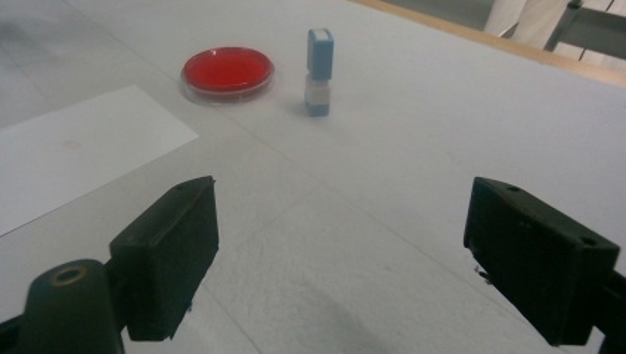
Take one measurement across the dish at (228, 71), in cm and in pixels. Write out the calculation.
Real size: about 7.7 cm
Edges: (182, 73), (272, 73)
Size in the image = 272 - 182 = 90 px
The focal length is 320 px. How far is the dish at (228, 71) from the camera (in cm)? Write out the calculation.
Depth = focal length * real size / size in the image = 320 * 7.7 / 90 = 27.4 cm
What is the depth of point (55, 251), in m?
0.17
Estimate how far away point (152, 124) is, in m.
0.24
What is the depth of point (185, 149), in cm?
22.5
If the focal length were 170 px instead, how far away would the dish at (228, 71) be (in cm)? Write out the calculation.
Depth = focal length * real size / size in the image = 170 * 7.7 / 90 = 14.5 cm
